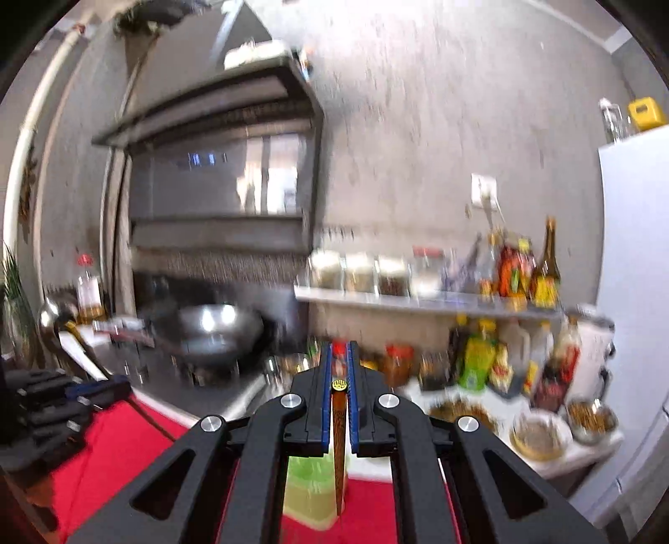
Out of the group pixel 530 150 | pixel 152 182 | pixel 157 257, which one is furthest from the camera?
pixel 157 257

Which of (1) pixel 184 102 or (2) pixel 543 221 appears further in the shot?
(2) pixel 543 221

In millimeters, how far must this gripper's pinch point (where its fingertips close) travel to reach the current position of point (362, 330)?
687

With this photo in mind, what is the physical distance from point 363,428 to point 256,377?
0.746 m

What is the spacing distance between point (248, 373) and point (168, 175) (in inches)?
31.48

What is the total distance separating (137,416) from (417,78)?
4.173ft

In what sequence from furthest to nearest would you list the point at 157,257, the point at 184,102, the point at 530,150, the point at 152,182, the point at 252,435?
the point at 157,257
the point at 152,182
the point at 530,150
the point at 184,102
the point at 252,435

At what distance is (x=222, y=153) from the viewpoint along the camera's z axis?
28.36 inches

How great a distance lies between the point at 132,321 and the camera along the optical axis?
0.953 meters

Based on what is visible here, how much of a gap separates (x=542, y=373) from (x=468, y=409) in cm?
26.9

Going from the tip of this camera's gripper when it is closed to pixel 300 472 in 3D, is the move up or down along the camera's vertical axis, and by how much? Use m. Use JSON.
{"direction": "down", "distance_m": 0.235}

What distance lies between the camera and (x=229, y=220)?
2.595ft

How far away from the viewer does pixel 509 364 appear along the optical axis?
62.5 centimetres

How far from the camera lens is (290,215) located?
2.390ft

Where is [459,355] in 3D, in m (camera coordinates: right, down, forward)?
(0.374, 0.211, 0.707)

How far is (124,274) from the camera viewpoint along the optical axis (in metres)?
0.997

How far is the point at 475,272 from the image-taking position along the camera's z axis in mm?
622

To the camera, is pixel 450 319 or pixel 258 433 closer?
pixel 258 433

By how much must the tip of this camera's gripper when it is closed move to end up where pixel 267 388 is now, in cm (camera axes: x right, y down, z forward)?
(-20.3, 25.6, 55.1)

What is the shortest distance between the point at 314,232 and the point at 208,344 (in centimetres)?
50.0

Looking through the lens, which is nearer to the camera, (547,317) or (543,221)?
(547,317)

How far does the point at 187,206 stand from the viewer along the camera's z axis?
78.9 cm

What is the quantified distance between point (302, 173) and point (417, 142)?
14.16 inches

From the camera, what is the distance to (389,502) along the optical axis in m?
0.329

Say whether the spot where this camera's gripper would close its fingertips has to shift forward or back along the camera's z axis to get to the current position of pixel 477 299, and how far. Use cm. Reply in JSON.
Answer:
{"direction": "forward", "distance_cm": 49.3}

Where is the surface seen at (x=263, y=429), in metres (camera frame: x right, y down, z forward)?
(-0.021, 0.041, 0.064)

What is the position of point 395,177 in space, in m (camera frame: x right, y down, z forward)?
(0.172, -0.320, 0.701)
